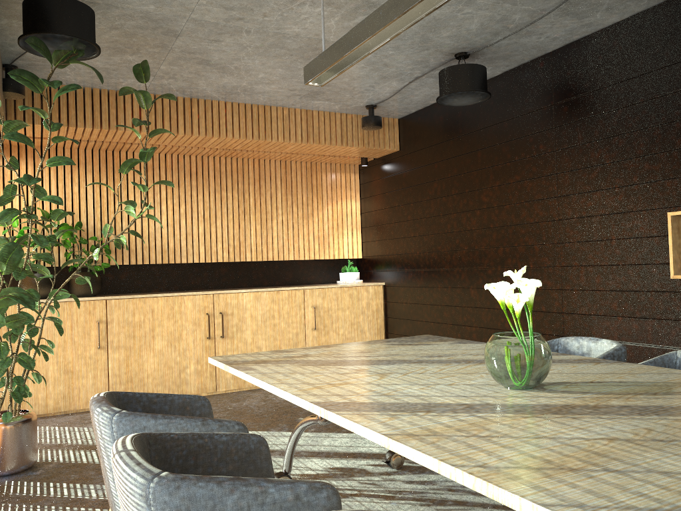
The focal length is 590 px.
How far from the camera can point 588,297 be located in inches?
209

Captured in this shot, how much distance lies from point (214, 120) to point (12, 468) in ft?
13.4

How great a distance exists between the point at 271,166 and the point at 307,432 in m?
4.17

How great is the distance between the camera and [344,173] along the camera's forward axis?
8875mm

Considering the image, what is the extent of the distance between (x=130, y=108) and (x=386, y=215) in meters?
3.65

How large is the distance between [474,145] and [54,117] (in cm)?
449

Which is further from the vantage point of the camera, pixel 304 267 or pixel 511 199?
pixel 304 267

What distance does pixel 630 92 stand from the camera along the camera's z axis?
4888 mm

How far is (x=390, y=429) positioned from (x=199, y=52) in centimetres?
435

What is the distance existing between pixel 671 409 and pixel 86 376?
605cm

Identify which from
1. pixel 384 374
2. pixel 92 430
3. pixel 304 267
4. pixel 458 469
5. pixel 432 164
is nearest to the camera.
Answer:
pixel 458 469

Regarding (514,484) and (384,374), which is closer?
(514,484)

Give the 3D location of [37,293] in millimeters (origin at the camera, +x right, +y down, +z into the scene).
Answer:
(-2265, 286, 4409)

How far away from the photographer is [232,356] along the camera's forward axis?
155 inches

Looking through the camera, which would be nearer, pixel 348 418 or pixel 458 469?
pixel 458 469

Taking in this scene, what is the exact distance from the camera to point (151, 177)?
7.57m

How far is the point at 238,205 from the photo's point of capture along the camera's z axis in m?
8.14

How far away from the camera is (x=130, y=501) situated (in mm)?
1702

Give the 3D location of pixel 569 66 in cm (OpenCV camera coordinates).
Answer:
(211, -174, 544)

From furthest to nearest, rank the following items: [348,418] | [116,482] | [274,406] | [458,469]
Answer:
[274,406] > [348,418] > [116,482] > [458,469]

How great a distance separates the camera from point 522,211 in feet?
19.7

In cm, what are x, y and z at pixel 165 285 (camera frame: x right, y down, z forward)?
(-232, 39, 780)

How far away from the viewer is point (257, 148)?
7491 millimetres
